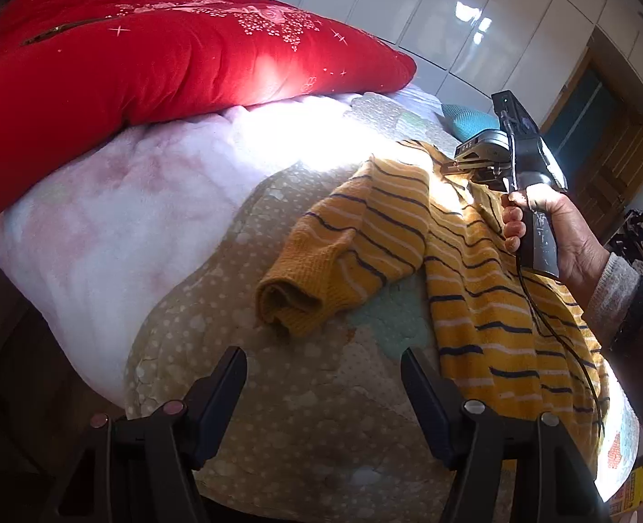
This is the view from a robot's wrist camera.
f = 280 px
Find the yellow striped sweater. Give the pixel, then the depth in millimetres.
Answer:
(485, 300), 210 mm
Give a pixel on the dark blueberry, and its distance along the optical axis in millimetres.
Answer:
There isn't a dark blueberry in this view.
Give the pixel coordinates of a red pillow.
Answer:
(155, 69)
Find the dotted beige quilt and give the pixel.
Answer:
(291, 427)
